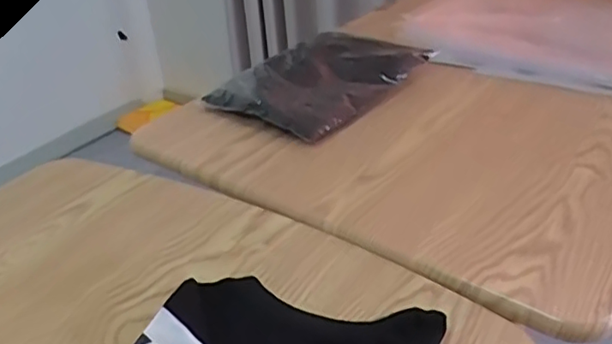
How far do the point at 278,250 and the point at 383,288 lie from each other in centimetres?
10.6

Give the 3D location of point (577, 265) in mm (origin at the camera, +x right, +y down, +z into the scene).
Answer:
(246, 85, 551)

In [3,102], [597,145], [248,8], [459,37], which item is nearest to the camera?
[597,145]

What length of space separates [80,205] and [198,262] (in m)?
0.18

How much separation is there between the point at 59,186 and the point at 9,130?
2.01m

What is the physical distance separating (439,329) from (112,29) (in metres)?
2.21

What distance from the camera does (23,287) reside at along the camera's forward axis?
55.4 centimetres

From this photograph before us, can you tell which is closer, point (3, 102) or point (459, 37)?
point (459, 37)

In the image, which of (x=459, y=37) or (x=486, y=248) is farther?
(x=459, y=37)

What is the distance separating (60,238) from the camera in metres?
0.62

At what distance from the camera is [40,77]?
7.882ft

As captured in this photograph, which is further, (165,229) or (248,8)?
(248,8)

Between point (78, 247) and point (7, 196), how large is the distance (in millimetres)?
164

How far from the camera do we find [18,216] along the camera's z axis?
2.170 feet

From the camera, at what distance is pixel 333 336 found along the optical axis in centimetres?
46.7

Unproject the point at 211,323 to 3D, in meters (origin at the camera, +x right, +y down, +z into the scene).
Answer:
(-0.074, 0.119, 0.476)

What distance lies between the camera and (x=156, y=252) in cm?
58.9

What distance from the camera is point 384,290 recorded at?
536 millimetres

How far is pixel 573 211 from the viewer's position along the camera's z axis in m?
0.61

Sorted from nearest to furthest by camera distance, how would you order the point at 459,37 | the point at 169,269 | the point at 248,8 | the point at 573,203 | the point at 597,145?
the point at 169,269 → the point at 573,203 → the point at 597,145 → the point at 459,37 → the point at 248,8

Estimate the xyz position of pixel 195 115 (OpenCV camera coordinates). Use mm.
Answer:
(-149, -76, 814)

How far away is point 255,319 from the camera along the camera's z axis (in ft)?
1.59

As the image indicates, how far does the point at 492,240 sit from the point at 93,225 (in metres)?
0.40
